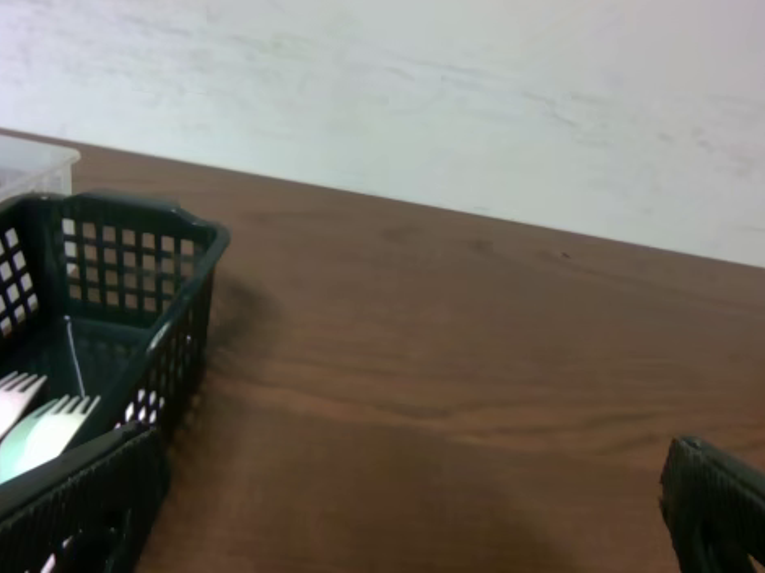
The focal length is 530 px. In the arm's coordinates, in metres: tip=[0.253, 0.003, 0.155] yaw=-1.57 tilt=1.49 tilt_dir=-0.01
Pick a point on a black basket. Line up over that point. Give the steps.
Black basket: pixel (59, 290)
Spot straight below the gripper: below the picture
Error right in the picture: about -0.208 m
Error up in the picture: about 0.217 m
Picture right, in the arm's axes = (cos(yaw), sin(yaw)) = (cos(-1.57), sin(-1.57)) = (0.001, -1.000)
Picture up, in the arm's axes = (-sin(yaw), cos(yaw)) = (1.000, 0.001)
Move = error right * picture right + error up * picture up = -0.208 * (0.001, -1.000) + 0.217 * (1.000, 0.001) = (0.217, 0.208) m
New position = tip + move = (0.253, 0.003) + (0.217, 0.208) = (0.470, 0.211) m
Distance to move = sqrt(0.217^2 + 0.208^2) = 0.301 m
Lined up before moving (within 0.02 m)? 0.301 >= 0.02, so no
